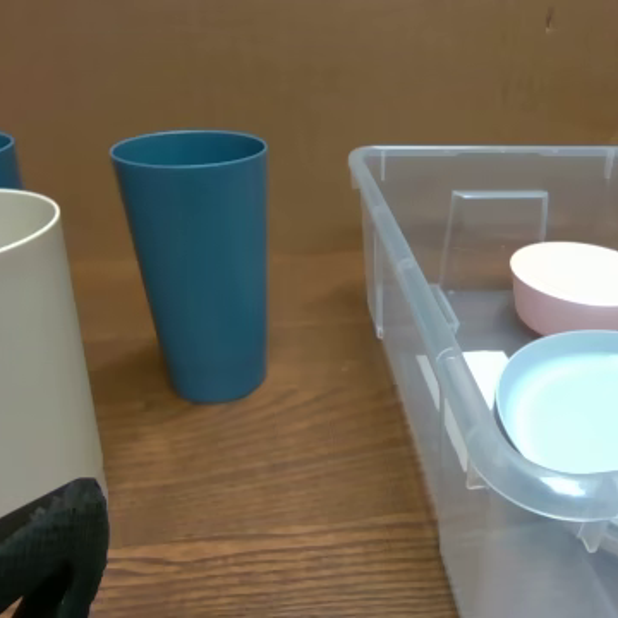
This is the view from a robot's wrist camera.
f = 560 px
**Question:** Suppose a fan blew on the small round pink bowl seen at (582, 280) from the side that faces the centre of the picture. Which way would it get pushed, left or right?
**Answer:** right

**Question:** If a printed copy of the photo were rotated by 180 degrees once, where would the small round pink bowl seen at (582, 280) be, right or left?
**Answer:** left

